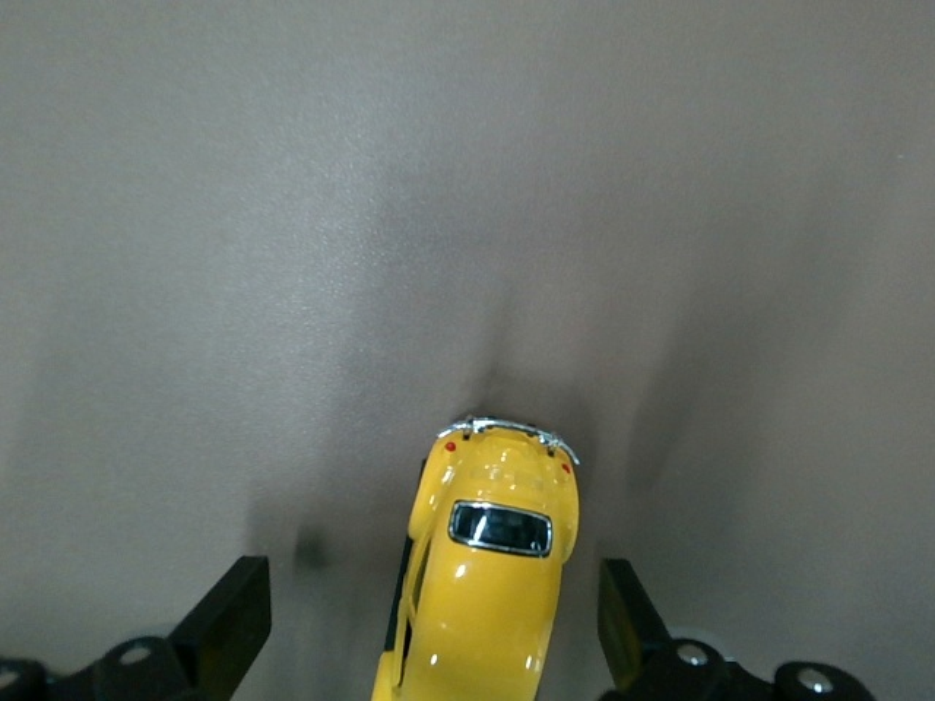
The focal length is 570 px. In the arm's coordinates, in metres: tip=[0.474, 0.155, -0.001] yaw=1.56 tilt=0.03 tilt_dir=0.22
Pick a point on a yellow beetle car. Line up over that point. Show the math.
Yellow beetle car: at (488, 548)
Going straight down, the gripper lands at: (436, 570)
Error right in the image ≈ 0.015 m
Error up in the image ≈ 0.022 m
Image right, in the arm's axes = (cos(yaw), sin(yaw)) = (cos(1.56), sin(1.56)) = (0.011, 1.000)
Image up, in the arm's axes = (-sin(yaw), cos(yaw)) = (-1.000, 0.011)
Move = error right * image right + error up * image up = 0.015 * (0.011, 1.000) + 0.022 * (-1.000, 0.011) = (-0.022, 0.015) m
Target = tip + move = (0.474, 0.155) + (-0.022, 0.015) = (0.452, 0.170) m
Length of the move = sqrt((-0.022)^2 + 0.015^2) = 0.027 m
Already lined up (within 0.02 m)? 0.027 >= 0.02, so no
